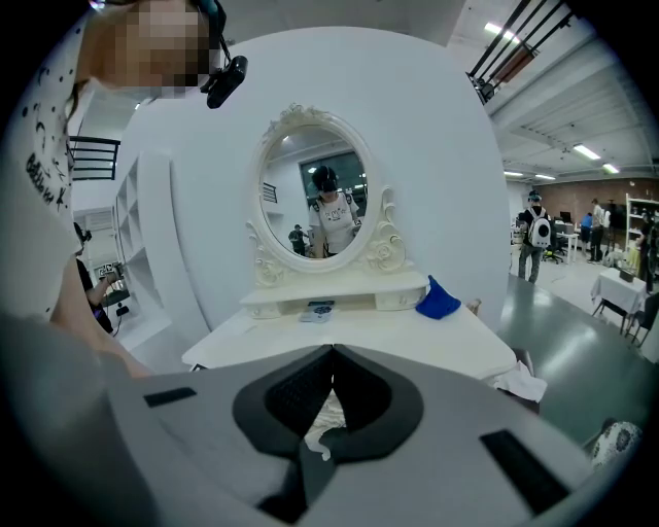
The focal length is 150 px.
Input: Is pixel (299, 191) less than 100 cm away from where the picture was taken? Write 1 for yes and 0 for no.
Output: 1
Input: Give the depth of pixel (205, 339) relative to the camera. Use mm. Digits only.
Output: 507
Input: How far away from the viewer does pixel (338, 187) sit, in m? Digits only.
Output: 0.574
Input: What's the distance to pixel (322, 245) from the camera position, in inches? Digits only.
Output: 25.1
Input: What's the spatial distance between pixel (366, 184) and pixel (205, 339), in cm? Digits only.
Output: 89.4
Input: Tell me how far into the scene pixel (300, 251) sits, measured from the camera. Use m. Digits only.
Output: 0.660
